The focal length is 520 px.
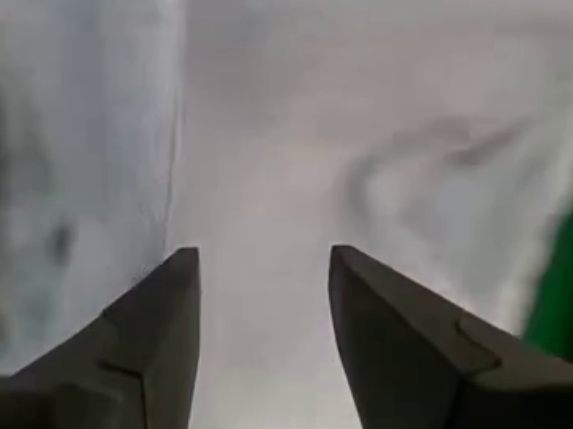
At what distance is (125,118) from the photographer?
0.476ft

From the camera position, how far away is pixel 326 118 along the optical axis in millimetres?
199

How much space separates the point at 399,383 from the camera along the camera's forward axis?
8.2 cm

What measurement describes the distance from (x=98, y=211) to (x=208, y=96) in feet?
0.18

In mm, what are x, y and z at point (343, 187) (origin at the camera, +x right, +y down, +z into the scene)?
(22, -11, 211)

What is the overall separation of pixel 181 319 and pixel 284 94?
122 millimetres

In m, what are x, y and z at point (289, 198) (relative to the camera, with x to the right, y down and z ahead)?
(0.001, -0.006, 0.197)

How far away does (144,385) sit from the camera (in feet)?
0.19

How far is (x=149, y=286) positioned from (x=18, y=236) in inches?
3.19

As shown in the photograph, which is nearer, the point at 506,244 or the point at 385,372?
the point at 385,372

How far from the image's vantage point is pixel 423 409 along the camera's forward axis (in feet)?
0.25

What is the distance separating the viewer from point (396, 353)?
0.08m

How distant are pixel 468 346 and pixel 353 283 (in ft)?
0.10

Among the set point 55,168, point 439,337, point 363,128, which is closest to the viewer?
point 439,337

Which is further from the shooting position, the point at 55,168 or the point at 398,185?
the point at 398,185

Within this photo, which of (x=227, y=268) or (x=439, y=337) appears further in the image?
(x=227, y=268)

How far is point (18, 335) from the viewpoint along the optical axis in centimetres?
14.6

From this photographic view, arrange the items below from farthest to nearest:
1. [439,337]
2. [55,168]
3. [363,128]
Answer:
[363,128], [55,168], [439,337]

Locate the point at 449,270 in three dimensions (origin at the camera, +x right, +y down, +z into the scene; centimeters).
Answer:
(7.2, 2.5, 24.6)

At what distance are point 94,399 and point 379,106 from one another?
7.16 inches

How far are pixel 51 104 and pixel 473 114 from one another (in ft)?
0.56

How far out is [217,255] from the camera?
18.2 centimetres

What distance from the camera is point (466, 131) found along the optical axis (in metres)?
0.23
